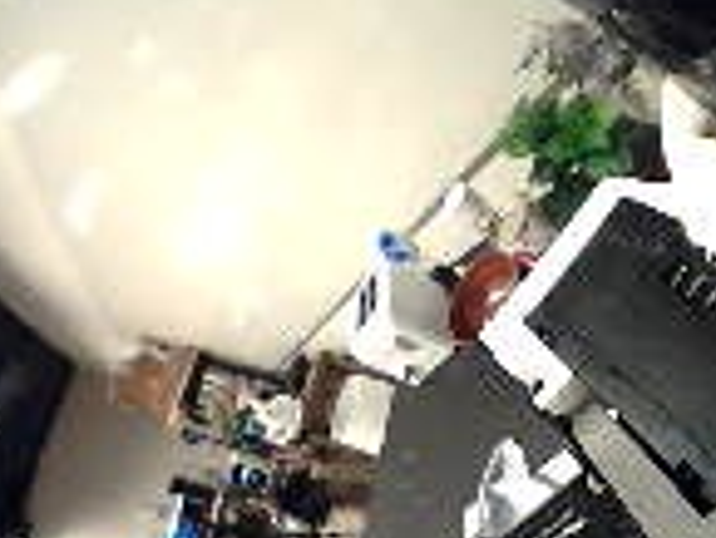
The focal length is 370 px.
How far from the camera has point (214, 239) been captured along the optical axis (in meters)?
1.264

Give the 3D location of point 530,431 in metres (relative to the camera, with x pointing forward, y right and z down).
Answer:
(0.490, 0.258, 0.235)

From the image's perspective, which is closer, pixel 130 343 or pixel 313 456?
pixel 313 456

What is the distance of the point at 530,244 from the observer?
46.2 centimetres

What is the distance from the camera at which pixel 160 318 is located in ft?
6.823

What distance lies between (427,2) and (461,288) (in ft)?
1.656

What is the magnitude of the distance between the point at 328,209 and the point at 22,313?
4067 millimetres

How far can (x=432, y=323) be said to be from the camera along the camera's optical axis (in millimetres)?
798

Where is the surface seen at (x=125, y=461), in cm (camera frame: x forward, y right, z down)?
(451.4, -348.7, 278.3)

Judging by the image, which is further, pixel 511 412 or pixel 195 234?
pixel 195 234

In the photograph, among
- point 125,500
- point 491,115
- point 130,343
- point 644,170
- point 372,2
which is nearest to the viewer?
point 644,170

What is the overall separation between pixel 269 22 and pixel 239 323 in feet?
4.837

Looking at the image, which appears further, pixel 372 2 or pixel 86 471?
pixel 86 471

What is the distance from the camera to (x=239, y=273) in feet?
4.654

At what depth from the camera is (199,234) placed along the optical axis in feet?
4.130

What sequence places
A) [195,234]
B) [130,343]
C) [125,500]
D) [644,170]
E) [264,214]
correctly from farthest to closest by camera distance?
[125,500], [130,343], [195,234], [264,214], [644,170]

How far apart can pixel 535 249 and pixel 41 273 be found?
2795 mm

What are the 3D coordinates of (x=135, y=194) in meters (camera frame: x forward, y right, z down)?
(1.145, -0.743, -0.267)

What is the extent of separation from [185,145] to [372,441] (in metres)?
1.188

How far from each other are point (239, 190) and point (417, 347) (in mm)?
654

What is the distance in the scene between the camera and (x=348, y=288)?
1304 millimetres

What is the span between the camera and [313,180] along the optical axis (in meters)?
0.931

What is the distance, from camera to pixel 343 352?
1789 millimetres
